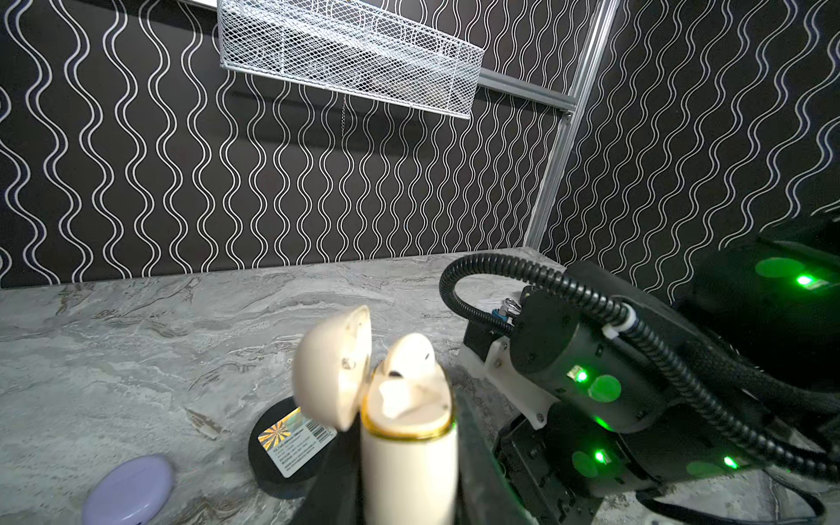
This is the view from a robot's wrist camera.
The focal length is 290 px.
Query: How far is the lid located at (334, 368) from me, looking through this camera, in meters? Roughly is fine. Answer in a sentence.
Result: The camera is separated from the lid located at (334, 368) by 0.07 meters.
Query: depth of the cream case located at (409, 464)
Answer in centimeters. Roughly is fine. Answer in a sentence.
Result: Along the camera's viewing axis, the cream case located at (409, 464) is 6 centimeters out.
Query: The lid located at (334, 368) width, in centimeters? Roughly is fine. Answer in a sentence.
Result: The real-world width of the lid located at (334, 368) is close to 2 centimeters.
